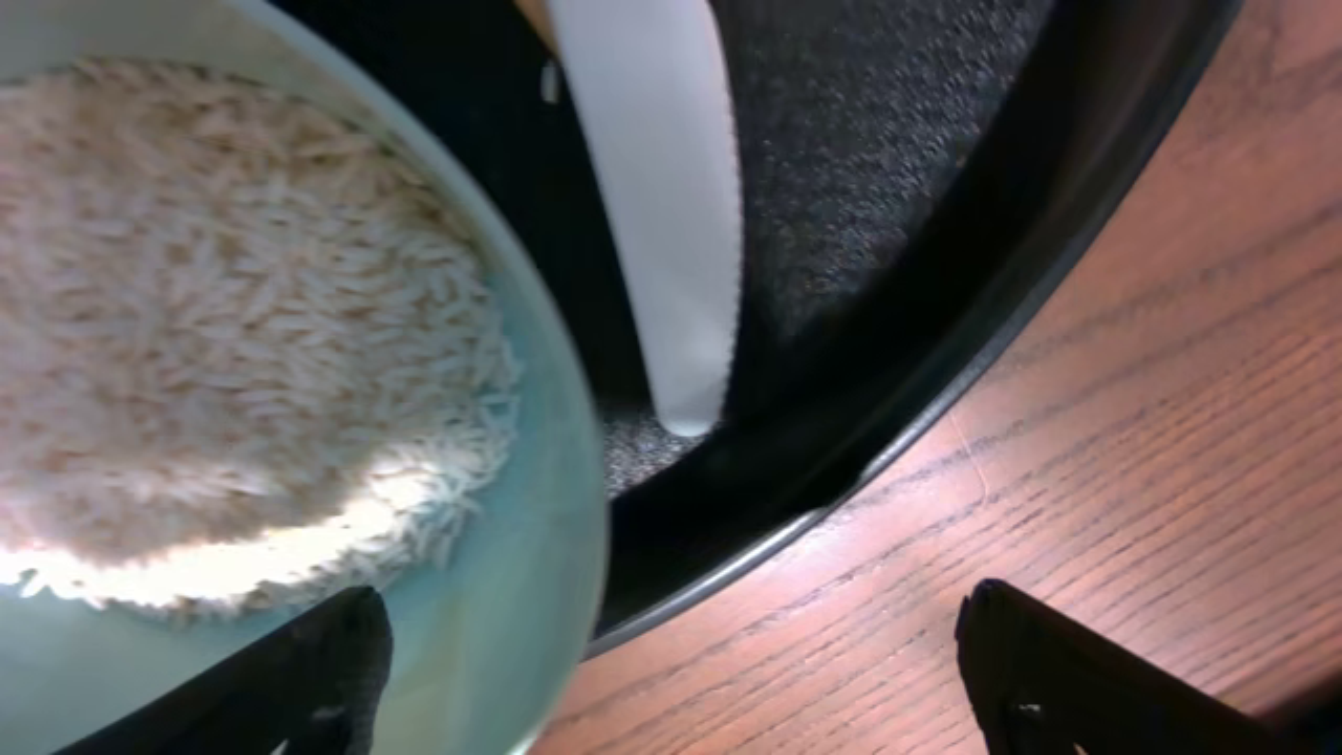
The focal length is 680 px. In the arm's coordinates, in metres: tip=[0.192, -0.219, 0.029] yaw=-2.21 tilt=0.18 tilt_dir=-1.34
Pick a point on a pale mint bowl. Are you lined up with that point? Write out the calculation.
Pale mint bowl: at (491, 617)
Where the gripper would land: (650, 499)
Offset right in the image: about -0.028 m
Offset up in the image: about -0.009 m
Image right, in the arm's axes = (cos(yaw), sin(yaw)) = (cos(-2.21), sin(-2.21)) = (-0.597, -0.803)
Image up, in the arm's axes = (-sin(yaw), cos(yaw)) = (0.803, -0.597)
Move = offset right * image right + offset up * image up = -0.028 * (-0.597, -0.803) + (-0.009) * (0.803, -0.597) = (0.009, 0.028) m
New position = tip + move = (0.192, -0.219) + (0.009, 0.028) = (0.201, -0.191) m
Length of the move = sqrt(0.009^2 + 0.028^2) = 0.029 m
Lined up (within 0.02 m)? 0.029 >= 0.02, so no
